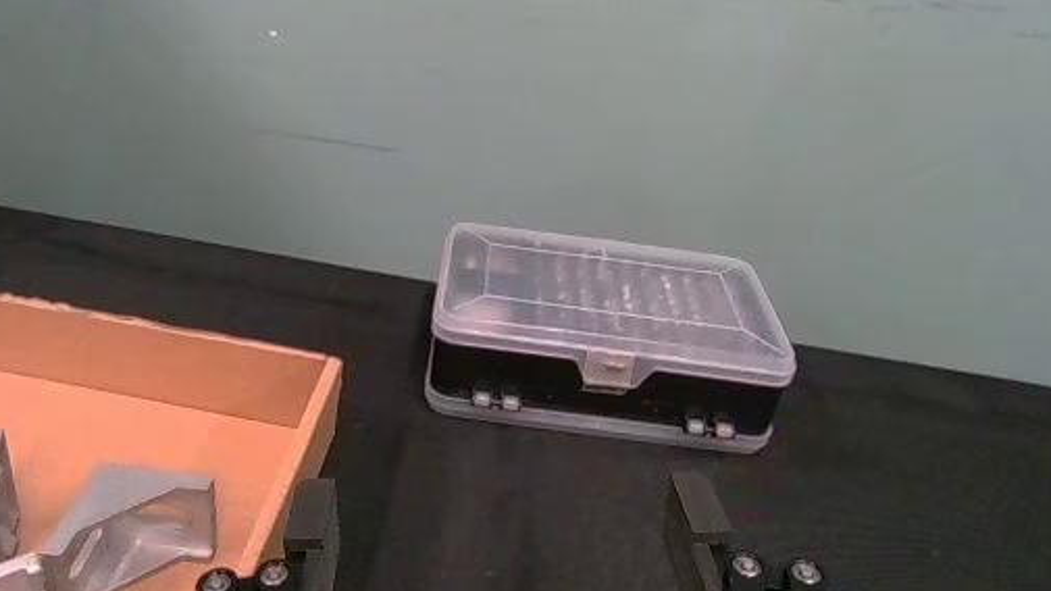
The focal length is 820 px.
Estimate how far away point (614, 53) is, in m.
0.65
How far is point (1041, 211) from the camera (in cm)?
64.8
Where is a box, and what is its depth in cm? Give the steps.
Pixel: (587, 336)
Endpoints: (433, 315), (794, 362)
Span in the image = sqrt((794 - 433)**2 + (362 - 315)**2) = 364 px
True span ~ 15.5 cm
Depth = focal length * true span / span in the image = 820 * 15.5 / 364 = 34.9 cm
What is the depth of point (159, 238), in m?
0.46
